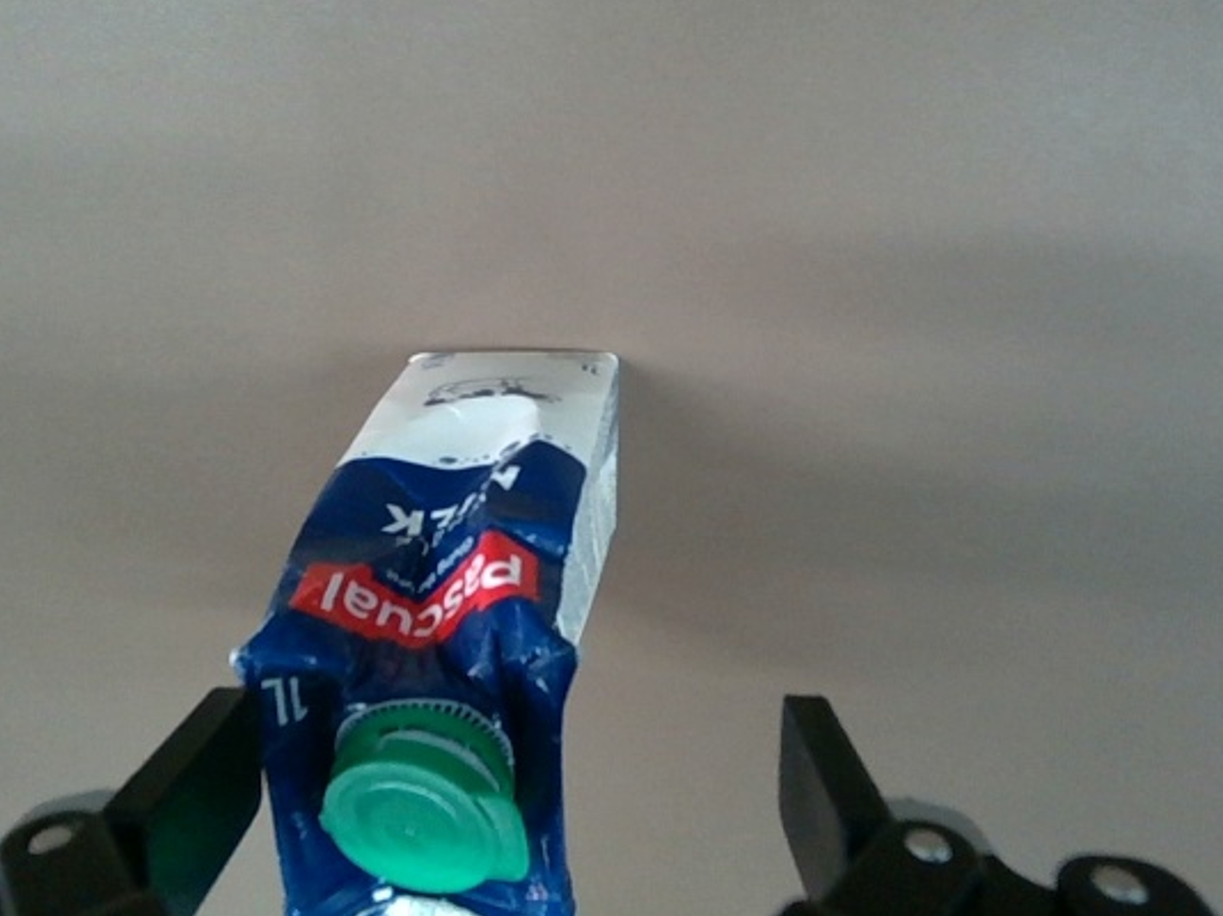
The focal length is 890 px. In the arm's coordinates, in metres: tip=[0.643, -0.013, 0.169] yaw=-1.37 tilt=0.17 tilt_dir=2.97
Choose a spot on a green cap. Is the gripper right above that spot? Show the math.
Green cap: at (422, 811)
Where the gripper would land: (529, 715)
Gap right in the image ≈ -0.014 m
Gap up in the image ≈ 0.002 m
Image right, in the arm's axes = (cos(yaw), sin(yaw)) = (cos(-1.37), sin(-1.37)) = (0.199, -0.980)
Image up, in the arm's axes = (-sin(yaw), cos(yaw)) = (0.980, 0.199)
Move = gap right × image right + gap up × image up = -0.014 × (0.199, -0.980) + 0.002 × (0.980, 0.199) = (-0.001, 0.014) m
New position = tip + move = (0.643, -0.013) + (-0.001, 0.014) = (0.642, 0.001) m
Distance to move = √((-0.001)² + 0.014²) = 0.014 m
Lined up (within 0.02 m)? 0.014 < 0.02, so yes
